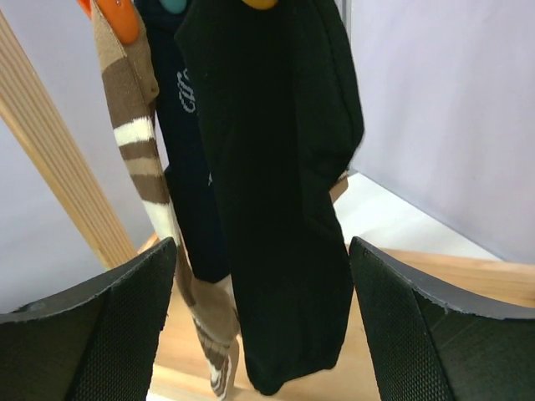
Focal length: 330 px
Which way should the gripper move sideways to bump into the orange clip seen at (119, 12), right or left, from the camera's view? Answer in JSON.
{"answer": "left"}
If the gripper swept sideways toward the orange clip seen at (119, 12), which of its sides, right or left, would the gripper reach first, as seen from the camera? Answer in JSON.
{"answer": "right"}
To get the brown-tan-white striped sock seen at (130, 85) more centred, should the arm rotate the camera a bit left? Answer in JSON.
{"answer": "yes"}
